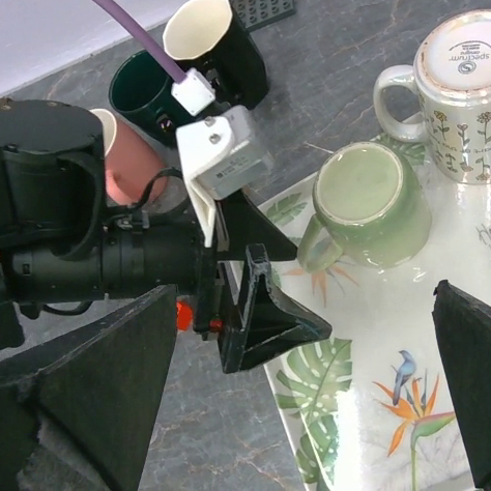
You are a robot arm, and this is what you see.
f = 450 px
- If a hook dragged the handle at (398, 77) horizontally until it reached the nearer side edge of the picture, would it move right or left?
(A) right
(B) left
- A
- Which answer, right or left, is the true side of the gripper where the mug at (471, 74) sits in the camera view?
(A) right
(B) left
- A
